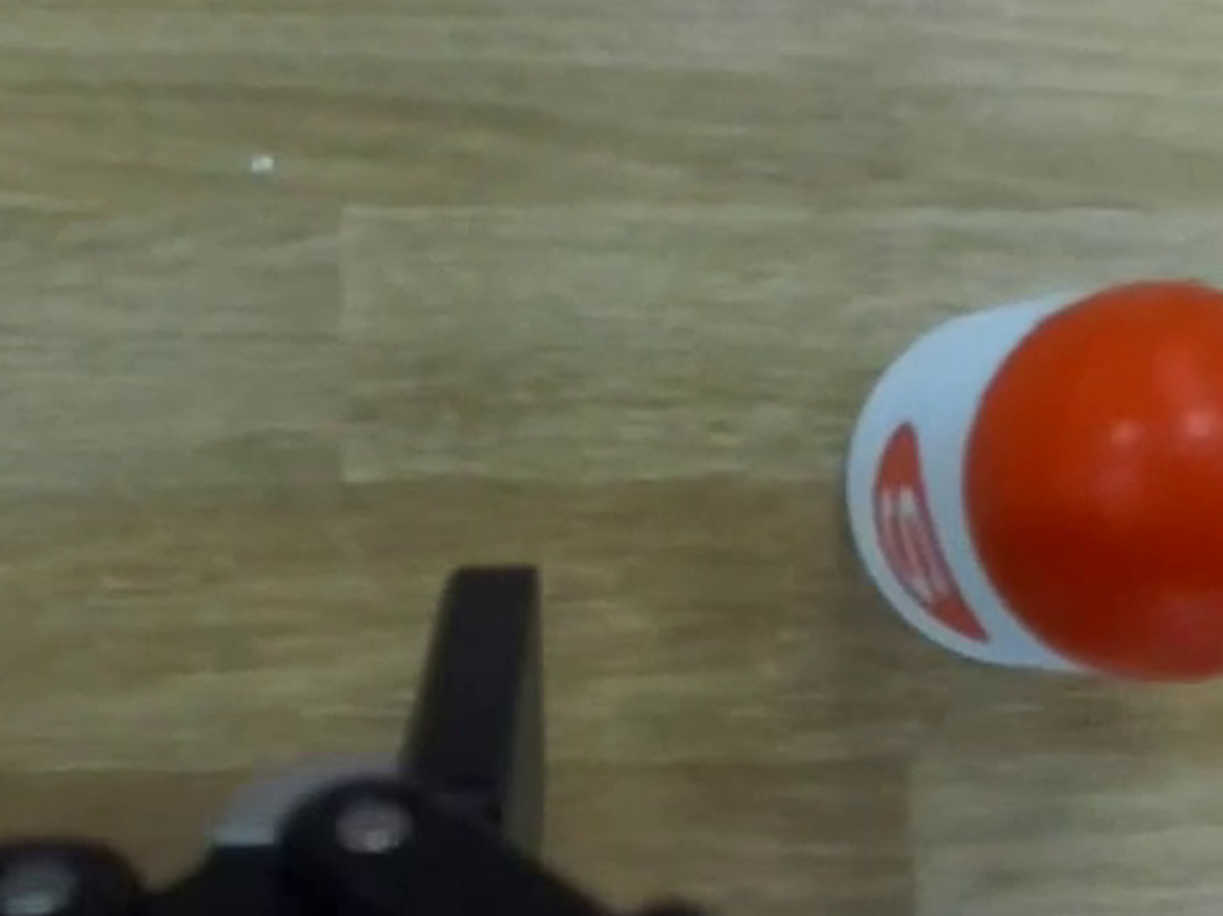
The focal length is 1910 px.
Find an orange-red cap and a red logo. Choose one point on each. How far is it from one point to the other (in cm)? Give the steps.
Orange-red cap: pixel (1167, 459), depth ~ 12.6 cm
Red logo: pixel (901, 498), depth ~ 16.1 cm
Difference in the image plane ~ 1.5 cm
Depth difference = 16.1 - 12.6 = 3.5 cm
Total distance = sqrt(difference in the image plane**2 + depth difference**2) = sqrt(1.5**2 + 3.5**2) = 3.8 cm
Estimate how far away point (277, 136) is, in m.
0.184
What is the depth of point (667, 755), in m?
0.184
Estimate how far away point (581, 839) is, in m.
0.184
